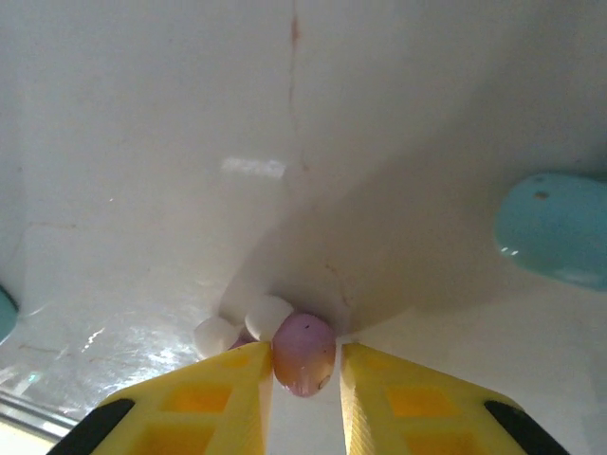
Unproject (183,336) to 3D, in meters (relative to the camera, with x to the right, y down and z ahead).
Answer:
(-0.038, 0.035, 0.119)

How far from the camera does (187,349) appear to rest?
0.405 ft

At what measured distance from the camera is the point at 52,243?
11.4 cm

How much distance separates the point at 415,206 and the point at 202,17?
48mm

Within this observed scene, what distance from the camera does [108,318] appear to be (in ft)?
0.42

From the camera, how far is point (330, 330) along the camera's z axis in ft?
0.30

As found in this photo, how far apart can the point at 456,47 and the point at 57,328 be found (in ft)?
0.56

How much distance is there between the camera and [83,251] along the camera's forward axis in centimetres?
11.1

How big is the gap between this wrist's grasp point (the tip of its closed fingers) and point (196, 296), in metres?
0.04

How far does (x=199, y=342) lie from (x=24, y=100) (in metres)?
0.07

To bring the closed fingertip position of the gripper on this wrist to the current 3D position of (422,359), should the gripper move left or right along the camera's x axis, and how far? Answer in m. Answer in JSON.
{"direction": "right", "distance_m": 0.028}

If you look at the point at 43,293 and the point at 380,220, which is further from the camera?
the point at 43,293

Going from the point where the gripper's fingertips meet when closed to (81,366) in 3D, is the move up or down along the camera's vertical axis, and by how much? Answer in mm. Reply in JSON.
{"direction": "down", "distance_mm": 29}

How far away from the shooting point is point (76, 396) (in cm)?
19.1

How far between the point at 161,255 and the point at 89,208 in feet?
0.07

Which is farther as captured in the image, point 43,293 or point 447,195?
point 43,293

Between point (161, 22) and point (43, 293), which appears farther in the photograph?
point (43, 293)

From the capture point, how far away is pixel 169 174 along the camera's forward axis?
0.08 meters

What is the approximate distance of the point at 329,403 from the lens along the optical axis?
0.370 feet

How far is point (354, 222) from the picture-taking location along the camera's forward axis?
73mm

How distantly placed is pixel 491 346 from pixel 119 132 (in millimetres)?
92

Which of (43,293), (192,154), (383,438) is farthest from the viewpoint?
(43,293)

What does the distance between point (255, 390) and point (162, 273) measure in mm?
50

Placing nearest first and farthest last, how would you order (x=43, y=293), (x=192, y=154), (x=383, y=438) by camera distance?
(x=383, y=438) < (x=192, y=154) < (x=43, y=293)

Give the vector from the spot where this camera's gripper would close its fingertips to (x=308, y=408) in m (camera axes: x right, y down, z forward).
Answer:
(0.001, 0.024, 0.025)

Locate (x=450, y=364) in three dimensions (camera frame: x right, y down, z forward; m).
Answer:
(0.035, 0.032, 0.086)

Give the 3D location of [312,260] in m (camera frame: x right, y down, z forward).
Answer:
(0.003, 0.008, 0.082)
